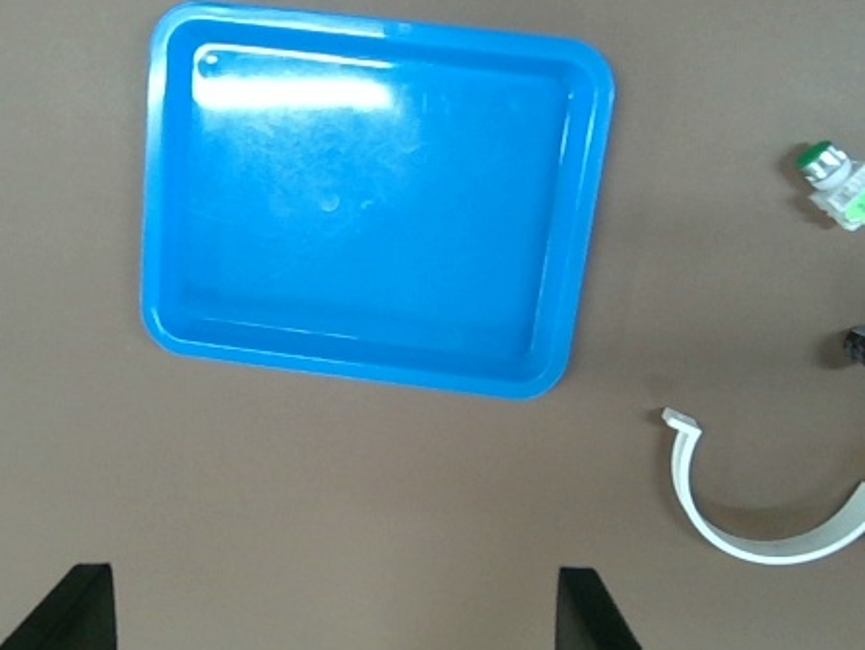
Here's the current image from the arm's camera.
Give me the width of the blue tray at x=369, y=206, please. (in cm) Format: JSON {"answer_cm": 32.9}
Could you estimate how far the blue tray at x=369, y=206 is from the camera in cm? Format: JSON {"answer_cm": 57.9}
